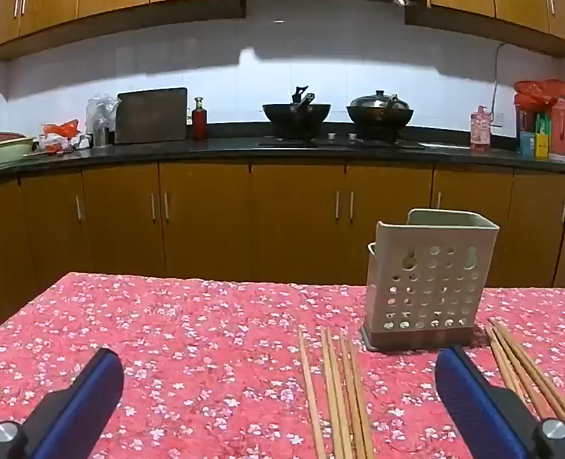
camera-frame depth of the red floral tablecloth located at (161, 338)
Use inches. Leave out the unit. 15.9
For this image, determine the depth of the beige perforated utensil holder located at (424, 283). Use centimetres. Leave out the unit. 36.4
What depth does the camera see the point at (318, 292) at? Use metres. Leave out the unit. 0.527
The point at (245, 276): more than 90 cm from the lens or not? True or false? True
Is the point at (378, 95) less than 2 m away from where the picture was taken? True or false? True
